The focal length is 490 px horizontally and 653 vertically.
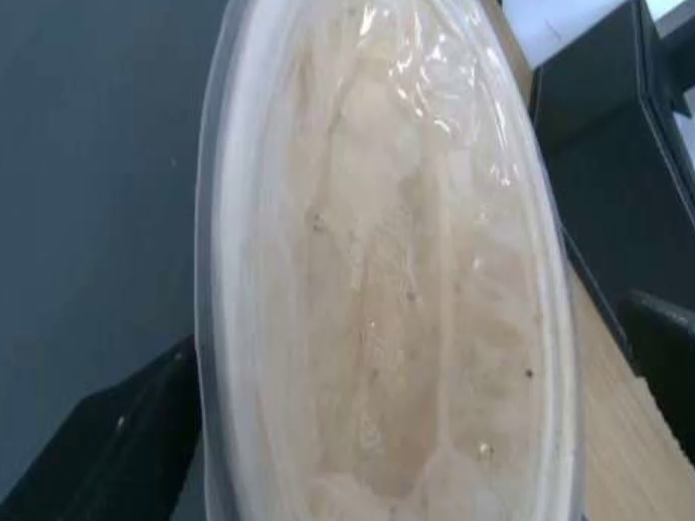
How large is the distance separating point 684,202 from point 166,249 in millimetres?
334

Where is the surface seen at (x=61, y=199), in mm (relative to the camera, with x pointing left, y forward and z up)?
(82, 145, 13)

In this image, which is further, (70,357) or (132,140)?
(132,140)

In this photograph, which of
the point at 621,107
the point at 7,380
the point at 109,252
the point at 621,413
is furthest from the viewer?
the point at 621,413

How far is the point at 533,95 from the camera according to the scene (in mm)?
411

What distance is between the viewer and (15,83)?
0.14 m

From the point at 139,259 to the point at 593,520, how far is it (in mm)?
314

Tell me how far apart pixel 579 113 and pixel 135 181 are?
0.30m

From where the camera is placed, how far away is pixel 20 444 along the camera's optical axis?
0.12 metres

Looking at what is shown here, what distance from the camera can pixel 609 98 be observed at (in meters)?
0.33

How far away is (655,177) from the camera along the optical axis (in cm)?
31.9

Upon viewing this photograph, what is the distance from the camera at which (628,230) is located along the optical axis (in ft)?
1.11

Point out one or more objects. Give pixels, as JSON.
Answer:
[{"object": "bowl", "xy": [395, 317]}]

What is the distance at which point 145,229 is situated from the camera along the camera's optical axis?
16.0 centimetres

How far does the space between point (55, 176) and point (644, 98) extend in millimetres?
327

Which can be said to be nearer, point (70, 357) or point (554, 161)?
point (70, 357)

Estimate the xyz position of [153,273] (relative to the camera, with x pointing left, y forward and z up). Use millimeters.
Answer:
(61, 158, -3)

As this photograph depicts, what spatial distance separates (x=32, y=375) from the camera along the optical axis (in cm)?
12.9
